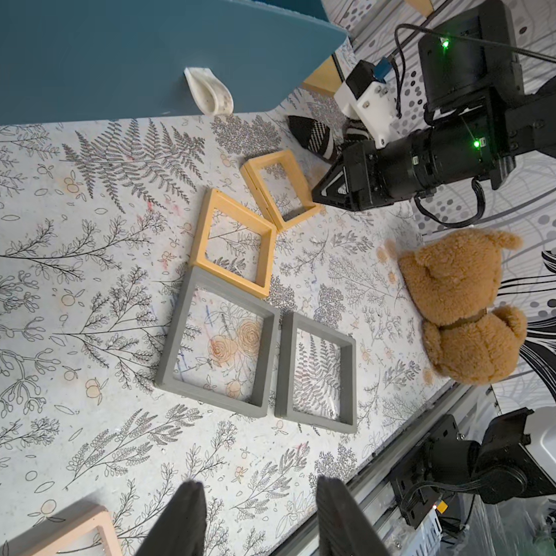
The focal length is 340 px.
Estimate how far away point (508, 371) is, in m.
0.560
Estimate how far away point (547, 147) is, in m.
0.292
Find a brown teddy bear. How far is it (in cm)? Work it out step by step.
Location: (452, 272)
Edges: (459, 230), (468, 383)
Span in the image = sqrt((468 - 459)^2 + (383 - 230)^2) = 153 px
Physical span ≈ 24.6 cm
Distance = focal length * physical span / span in the image = 340 * 24.6 / 153 = 54.7 cm
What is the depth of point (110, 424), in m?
0.263
